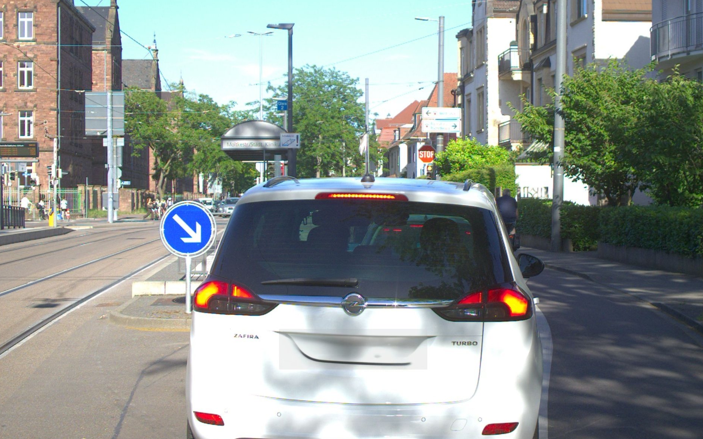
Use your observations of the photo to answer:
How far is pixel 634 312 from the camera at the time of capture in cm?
1809

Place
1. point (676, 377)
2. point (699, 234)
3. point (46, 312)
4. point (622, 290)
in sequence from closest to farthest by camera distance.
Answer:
point (676, 377), point (46, 312), point (622, 290), point (699, 234)

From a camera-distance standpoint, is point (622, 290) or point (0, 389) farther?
point (622, 290)

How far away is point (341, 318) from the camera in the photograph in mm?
5949

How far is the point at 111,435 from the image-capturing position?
26.9 feet

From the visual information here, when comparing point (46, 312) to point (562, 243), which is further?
point (562, 243)

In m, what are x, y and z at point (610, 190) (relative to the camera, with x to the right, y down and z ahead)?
(7.57, -0.84, 37.35)

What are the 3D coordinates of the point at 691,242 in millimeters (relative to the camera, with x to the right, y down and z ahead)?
(6568, 451, 24711)

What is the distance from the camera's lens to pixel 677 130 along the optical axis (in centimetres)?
2932

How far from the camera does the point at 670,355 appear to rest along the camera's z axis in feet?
43.2

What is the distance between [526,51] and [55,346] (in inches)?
2074

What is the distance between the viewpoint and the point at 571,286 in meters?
22.8

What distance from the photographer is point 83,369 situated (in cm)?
1132

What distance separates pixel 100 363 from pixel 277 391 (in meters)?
6.15

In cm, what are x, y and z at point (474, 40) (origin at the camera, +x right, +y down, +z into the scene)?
(722, -1048, 7540)

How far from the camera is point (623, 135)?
3079cm

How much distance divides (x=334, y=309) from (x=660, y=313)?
506 inches

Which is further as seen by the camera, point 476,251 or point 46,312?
point 46,312

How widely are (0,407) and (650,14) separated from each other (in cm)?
4357

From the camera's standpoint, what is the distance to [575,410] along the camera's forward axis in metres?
9.70

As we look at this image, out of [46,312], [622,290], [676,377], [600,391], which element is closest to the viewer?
[600,391]

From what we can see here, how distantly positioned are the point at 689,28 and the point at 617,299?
20.5 m

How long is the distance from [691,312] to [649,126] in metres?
13.7
